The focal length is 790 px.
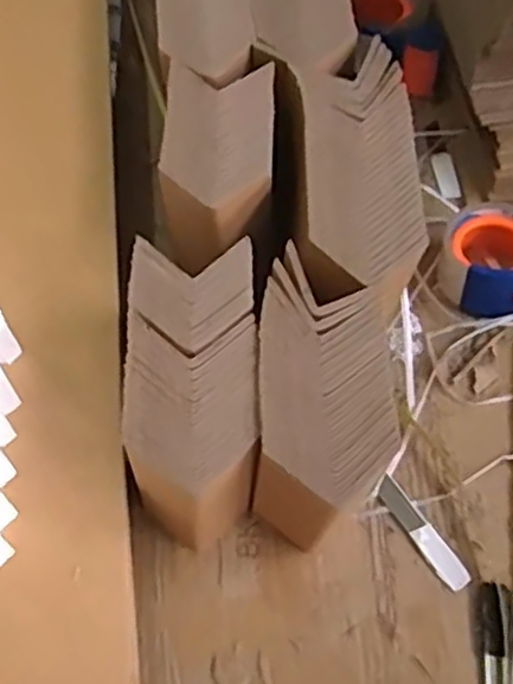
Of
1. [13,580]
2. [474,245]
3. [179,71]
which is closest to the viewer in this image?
[13,580]

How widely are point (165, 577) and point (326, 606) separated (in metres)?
0.13

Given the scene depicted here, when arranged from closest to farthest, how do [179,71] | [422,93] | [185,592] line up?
1. [185,592]
2. [179,71]
3. [422,93]

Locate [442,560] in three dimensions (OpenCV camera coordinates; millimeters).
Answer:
(145, 170, 598)

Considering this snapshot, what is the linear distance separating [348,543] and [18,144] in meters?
0.47

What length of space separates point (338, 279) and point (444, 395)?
0.19m

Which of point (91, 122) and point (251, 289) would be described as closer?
point (251, 289)

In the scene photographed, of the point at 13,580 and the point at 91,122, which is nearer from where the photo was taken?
the point at 13,580

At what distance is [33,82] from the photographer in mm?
791

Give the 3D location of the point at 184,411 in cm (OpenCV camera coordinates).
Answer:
(-4.6, 4.5, 49.8)

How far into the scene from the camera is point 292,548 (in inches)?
24.28

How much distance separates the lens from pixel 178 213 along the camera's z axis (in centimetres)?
60.2

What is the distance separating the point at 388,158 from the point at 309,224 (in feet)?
0.30

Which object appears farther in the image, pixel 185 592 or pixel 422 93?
pixel 422 93

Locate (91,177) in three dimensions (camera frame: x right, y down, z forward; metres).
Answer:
(-0.146, -0.144, 0.717)

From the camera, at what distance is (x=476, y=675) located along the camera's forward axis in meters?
0.55

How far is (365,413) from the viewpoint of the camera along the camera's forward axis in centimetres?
49.3

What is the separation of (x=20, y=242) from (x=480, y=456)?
0.43 m

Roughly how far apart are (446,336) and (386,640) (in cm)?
27.0

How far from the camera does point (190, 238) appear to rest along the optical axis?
60.1 centimetres

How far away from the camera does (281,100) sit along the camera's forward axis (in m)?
0.65

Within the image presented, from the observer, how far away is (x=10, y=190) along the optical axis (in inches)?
28.39

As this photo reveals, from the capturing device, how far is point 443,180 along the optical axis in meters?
0.82
